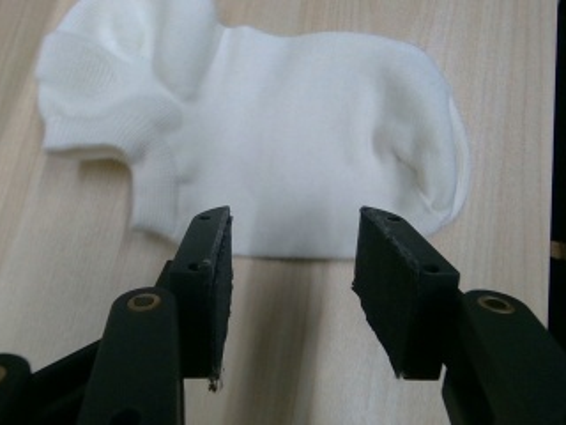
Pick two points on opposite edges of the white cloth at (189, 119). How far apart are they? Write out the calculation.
Actual size ~ 16.1 cm
Opposite edges: (39, 88), (468, 178)
Apparent size = sqrt((468 - 39)**2 + (178 - 88)**2) = 438 px
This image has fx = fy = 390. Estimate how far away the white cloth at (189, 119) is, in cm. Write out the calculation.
Depth = focal length * actual size / apparent size = 390 * 16.1 / 438 = 14.3 cm
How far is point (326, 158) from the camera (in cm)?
14.1
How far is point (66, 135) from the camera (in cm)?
13.6
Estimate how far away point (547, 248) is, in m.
0.139
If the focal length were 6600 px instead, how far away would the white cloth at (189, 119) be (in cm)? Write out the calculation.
Depth = focal length * actual size / apparent size = 6600 * 16.1 / 438 = 242.6 cm
